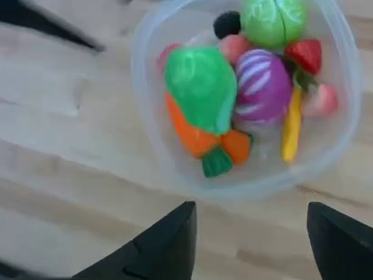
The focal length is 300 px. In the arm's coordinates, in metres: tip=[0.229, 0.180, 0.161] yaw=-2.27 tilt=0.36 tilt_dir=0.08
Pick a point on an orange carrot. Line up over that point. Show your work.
Orange carrot: pixel (207, 141)
Spot straight below the gripper: (290, 167)
Gap right in the image: about -0.067 m
Gap up in the image: about 0.024 m
Image right, in the arm's axes = (cos(yaw), sin(yaw)) = (cos(-2.27), sin(-2.27)) = (-0.644, -0.765)
Image up, in the arm's axes = (-sin(yaw), cos(yaw)) = (0.765, -0.644)
Move = gap right * image right + gap up * image up = -0.067 * (-0.644, -0.765) + 0.024 * (0.765, -0.644) = (0.062, 0.036) m
Goal = tip + move = (0.229, 0.180) + (0.062, 0.036) = (0.291, 0.216) m
Length of the move = sqrt(0.062^2 + 0.036^2) = 0.072 m
Lined up already (within 0.02 m)? 0.072 >= 0.02, so no
